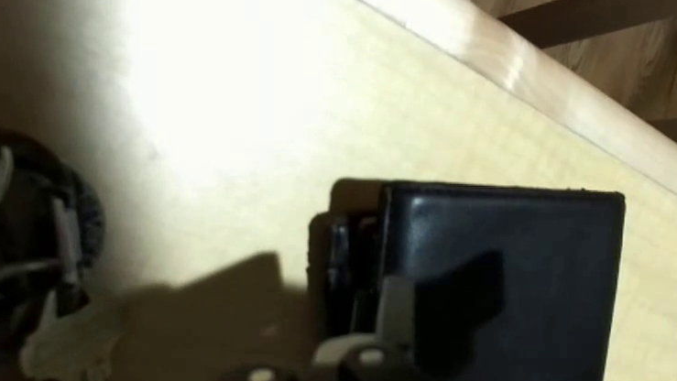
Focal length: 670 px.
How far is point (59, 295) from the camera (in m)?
0.162
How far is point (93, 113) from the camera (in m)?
0.175
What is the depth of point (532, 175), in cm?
25.4
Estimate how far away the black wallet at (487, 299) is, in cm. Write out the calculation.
Physical size ≈ 9.8 cm
Endpoints: (326, 288), (612, 309)
Apparent size = sqrt((612 - 326)^2 + (309 - 288)^2) = 287 px
Depth = focal length * physical size / apparent size = 670 * 9.8 / 287 = 22.9 cm
